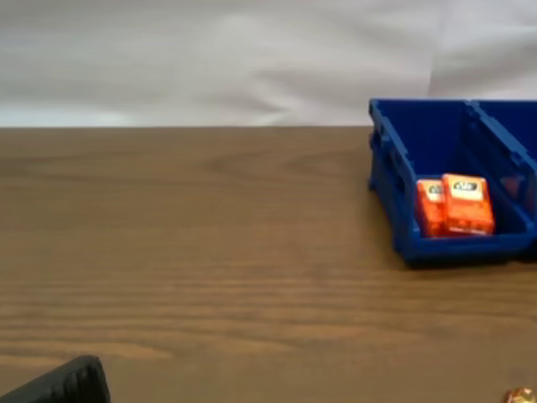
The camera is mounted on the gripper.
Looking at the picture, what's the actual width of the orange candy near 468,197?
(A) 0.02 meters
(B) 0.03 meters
B
